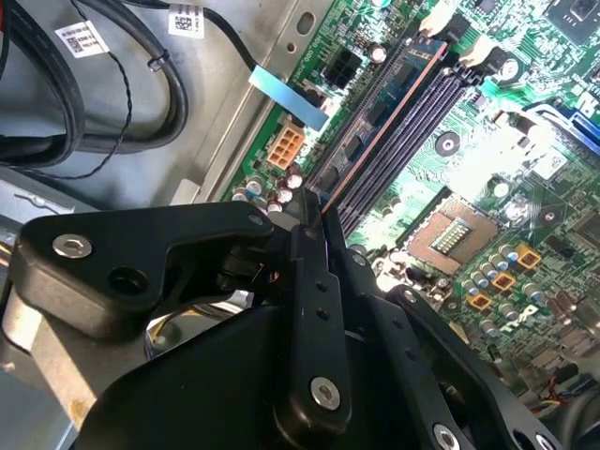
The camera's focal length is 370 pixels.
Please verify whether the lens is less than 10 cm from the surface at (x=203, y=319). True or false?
false
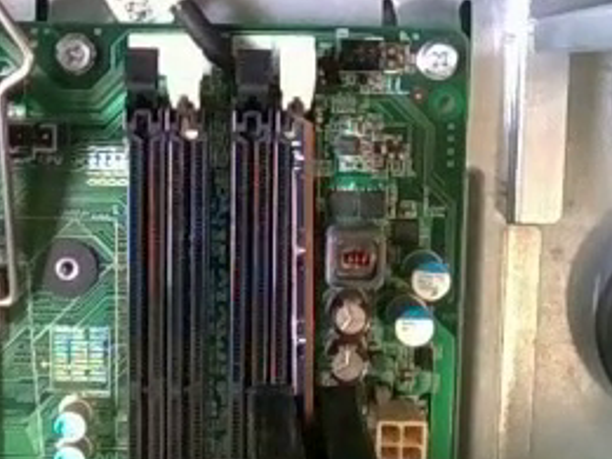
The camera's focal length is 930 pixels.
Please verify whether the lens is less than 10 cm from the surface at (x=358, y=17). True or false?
false
